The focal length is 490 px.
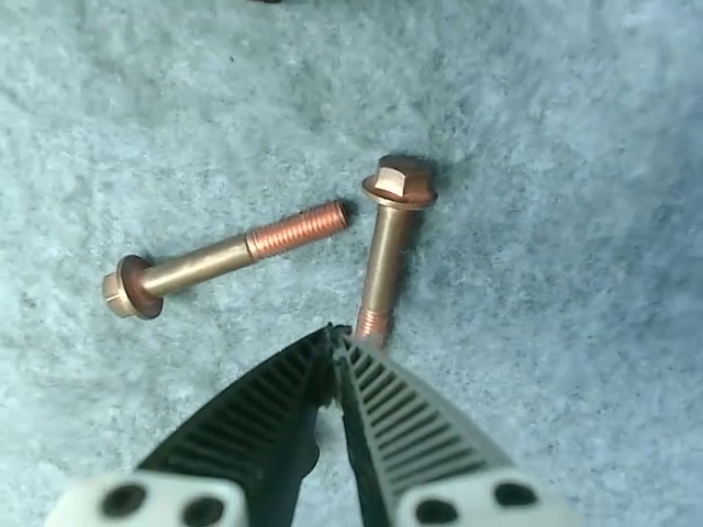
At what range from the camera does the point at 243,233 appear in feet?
0.479

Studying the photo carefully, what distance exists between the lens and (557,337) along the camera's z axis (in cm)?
16.1

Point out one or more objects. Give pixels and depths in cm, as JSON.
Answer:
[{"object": "grey carpet", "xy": [570, 164], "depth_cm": 13.7}]

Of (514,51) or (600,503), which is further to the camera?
(600,503)

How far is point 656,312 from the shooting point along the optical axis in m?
0.156

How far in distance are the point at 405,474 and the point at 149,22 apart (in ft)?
0.399

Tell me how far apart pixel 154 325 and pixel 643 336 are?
159 millimetres

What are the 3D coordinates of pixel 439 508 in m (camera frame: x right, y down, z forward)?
(0.013, 0.036, 0.074)

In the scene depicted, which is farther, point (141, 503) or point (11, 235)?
point (11, 235)

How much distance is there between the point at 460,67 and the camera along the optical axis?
12.7cm

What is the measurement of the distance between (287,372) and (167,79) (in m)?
0.083

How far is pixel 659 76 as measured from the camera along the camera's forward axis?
0.414ft

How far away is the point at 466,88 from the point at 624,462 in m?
0.149

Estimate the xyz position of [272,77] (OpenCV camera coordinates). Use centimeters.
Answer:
(-2.1, -4.9, 13.0)

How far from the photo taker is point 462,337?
0.533ft

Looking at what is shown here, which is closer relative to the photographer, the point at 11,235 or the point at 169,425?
the point at 11,235

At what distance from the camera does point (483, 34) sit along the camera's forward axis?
0.124 meters

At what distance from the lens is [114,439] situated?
188mm
